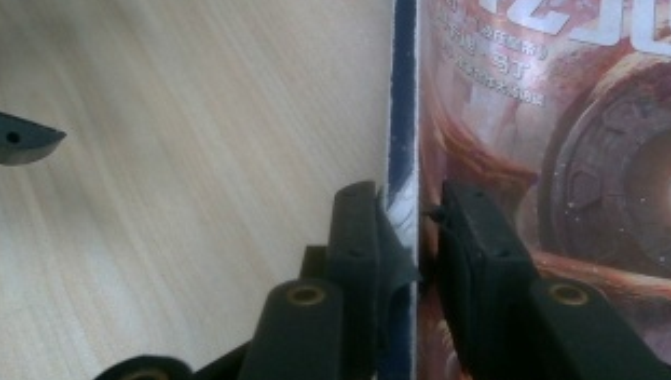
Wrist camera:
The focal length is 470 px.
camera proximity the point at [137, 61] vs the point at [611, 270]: the point at [611, 270]
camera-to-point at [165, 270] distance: 16 centimeters
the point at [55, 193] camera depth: 17 centimeters
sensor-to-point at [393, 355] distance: 8 centimeters
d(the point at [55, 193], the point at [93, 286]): 4 centimeters
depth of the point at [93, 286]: 16 centimeters
